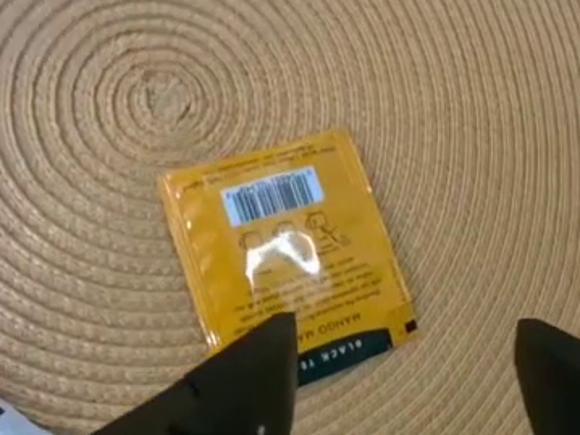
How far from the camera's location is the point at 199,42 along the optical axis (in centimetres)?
18.3

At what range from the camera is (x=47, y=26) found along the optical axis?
177 millimetres

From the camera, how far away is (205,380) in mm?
76

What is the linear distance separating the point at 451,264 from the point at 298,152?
0.066 m

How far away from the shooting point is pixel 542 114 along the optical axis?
0.644 feet

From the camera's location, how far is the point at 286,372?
3.70 inches

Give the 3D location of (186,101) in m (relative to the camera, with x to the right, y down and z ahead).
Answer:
(-0.033, -0.037, 0.178)

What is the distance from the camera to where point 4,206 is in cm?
16.4

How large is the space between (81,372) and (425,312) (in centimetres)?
10.9

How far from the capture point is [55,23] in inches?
6.98

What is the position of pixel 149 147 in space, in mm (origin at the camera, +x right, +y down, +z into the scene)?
(-43, -22, 174)

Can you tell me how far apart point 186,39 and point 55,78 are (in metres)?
0.042

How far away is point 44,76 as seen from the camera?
175 mm

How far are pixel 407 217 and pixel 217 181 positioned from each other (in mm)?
66

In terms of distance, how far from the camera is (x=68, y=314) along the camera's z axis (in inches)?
6.35

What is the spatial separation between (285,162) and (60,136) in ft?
0.221

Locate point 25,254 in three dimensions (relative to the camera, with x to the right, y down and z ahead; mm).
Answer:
(-76, 11, 163)

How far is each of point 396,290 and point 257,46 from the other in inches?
3.76
